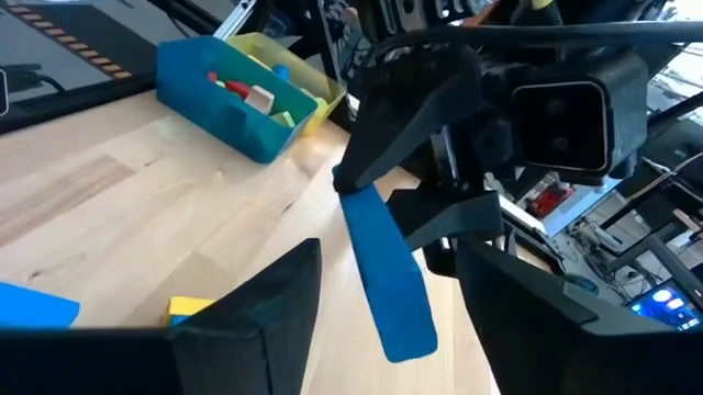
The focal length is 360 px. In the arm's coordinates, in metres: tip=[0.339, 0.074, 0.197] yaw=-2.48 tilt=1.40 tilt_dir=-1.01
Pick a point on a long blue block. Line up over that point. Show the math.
Long blue block: pixel (391, 274)
Where the gripper would land: (384, 257)
Error right in the image: about -0.004 m
Error up in the image: about -0.017 m
Image right, in the arm's axes = (cos(yaw), sin(yaw)) = (cos(-2.48), sin(-2.48)) = (-0.789, -0.614)
Image up, in the arm's axes = (-sin(yaw), cos(yaw)) = (0.614, -0.789)
Move = error right * image right + error up * image up = -0.004 * (-0.789, -0.614) + (-0.017) * (0.614, -0.789) = (-0.007, 0.016) m
Goal = tip + move = (0.339, 0.074) + (-0.007, 0.016) = (0.332, 0.090) m
Distance to move = sqrt((-0.007)^2 + 0.016^2) = 0.017 m
Lined up to begin with (within 0.02 m)? 0.017 < 0.02, so yes
